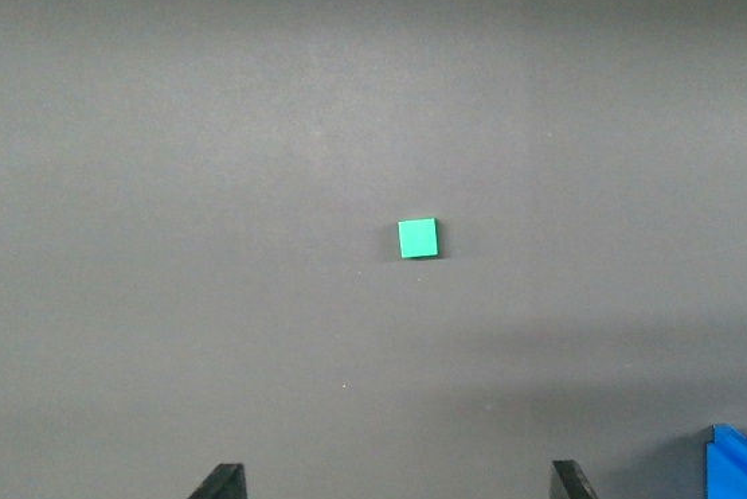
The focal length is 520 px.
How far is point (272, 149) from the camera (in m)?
0.535
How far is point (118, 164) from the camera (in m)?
0.541
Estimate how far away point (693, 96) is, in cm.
51.8
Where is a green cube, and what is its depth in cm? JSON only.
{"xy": [417, 238], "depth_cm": 51.8}
